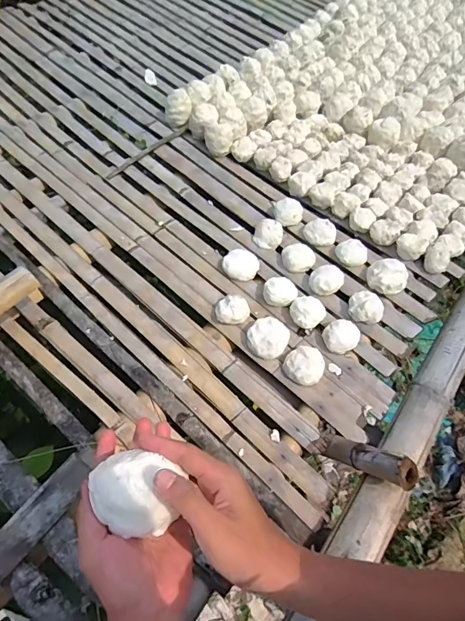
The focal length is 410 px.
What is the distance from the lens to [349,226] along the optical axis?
43.71 inches

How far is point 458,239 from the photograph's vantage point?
3.396 ft

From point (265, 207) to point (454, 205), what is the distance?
505 millimetres

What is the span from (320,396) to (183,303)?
1.216 ft

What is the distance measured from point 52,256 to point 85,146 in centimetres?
43.9

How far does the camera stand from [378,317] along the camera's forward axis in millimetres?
911

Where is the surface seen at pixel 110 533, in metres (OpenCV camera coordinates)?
(-0.103, 0.188, 0.345)

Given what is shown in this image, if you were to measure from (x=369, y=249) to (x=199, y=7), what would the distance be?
1.52 m

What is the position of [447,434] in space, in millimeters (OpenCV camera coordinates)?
(803, 461, 1522)

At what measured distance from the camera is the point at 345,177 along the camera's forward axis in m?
1.16

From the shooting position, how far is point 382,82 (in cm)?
139.6

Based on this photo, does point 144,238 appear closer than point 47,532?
No

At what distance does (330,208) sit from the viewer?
112.2 centimetres

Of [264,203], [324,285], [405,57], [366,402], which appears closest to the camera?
[366,402]

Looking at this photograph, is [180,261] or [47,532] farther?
[180,261]

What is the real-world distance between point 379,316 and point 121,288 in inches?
23.50

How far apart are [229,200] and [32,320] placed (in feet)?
1.98

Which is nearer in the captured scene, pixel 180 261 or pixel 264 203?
pixel 180 261

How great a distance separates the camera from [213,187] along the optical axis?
1.18 m

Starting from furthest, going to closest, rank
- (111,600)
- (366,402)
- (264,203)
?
(264,203)
(366,402)
(111,600)

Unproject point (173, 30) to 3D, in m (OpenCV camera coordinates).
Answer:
(-0.247, -1.166, 1.701)

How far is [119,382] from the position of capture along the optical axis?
2.732 feet

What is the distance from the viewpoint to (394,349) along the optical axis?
2.989 ft
